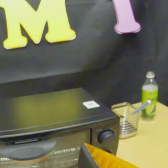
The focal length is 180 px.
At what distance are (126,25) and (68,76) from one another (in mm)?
440

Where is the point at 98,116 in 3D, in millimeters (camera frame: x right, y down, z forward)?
(28, 69, 335)

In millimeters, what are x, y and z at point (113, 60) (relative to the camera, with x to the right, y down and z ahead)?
(150, -128, 879)

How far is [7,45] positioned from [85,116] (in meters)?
0.61

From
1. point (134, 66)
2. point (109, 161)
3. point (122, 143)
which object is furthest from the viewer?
point (134, 66)

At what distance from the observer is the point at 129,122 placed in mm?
524

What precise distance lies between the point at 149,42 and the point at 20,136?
88.9cm

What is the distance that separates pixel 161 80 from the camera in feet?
3.16

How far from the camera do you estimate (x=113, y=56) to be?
2.872 ft

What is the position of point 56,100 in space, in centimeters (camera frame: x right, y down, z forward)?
(-6.5, 4.6, 43.0)

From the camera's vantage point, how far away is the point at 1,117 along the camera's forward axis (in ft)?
1.11

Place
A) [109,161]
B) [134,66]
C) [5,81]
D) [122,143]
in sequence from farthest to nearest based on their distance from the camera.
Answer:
[134,66], [5,81], [122,143], [109,161]

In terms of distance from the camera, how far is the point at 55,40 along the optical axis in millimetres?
812

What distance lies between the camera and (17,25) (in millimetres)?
763

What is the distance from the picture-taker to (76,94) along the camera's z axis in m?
0.47

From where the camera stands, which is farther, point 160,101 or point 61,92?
point 160,101

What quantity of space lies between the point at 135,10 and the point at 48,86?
67.6 cm

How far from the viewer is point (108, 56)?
0.86m

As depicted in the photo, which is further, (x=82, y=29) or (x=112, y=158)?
(x=82, y=29)

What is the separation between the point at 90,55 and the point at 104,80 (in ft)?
0.50

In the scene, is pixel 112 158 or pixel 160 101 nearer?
pixel 112 158

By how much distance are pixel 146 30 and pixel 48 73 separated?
60.7 centimetres

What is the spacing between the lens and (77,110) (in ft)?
1.19
